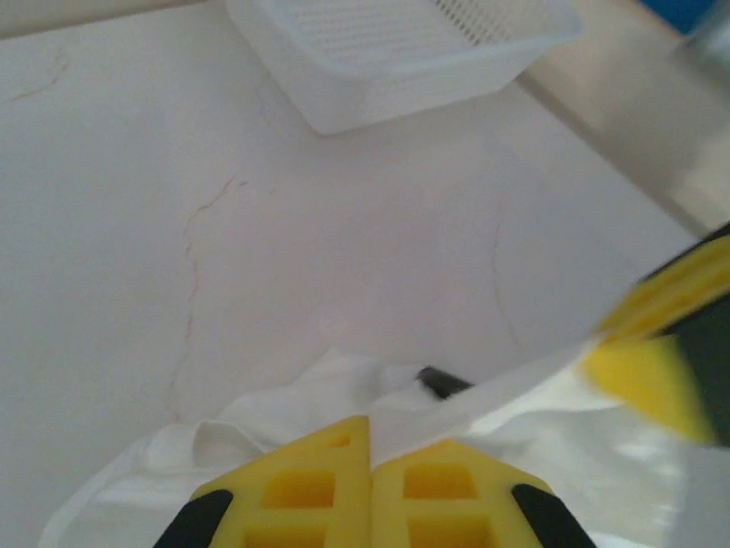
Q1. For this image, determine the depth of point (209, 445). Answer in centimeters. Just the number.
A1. 21.8

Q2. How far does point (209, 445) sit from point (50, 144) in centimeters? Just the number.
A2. 27.3

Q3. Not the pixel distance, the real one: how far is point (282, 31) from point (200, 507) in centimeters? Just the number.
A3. 34.1

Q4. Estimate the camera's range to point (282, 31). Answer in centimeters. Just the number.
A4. 32.6

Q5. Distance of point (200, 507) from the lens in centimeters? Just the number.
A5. 6.0

